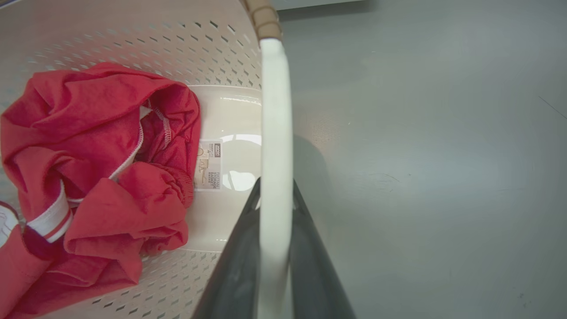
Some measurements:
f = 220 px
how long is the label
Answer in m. 0.055 m
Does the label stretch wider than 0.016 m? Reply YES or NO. YES
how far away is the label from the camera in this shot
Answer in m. 0.244 m
